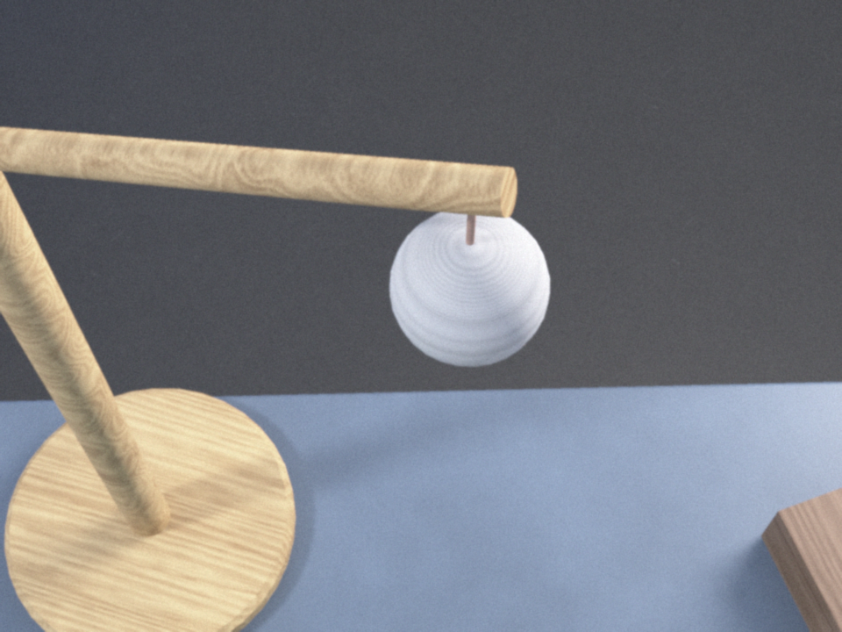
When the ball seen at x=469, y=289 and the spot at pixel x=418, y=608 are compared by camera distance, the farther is the spot at pixel x=418, y=608.
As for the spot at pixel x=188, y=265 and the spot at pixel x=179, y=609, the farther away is the spot at pixel x=188, y=265.
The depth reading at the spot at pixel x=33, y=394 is 59.9 inches.
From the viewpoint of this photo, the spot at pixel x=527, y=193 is 65.2 inches away.
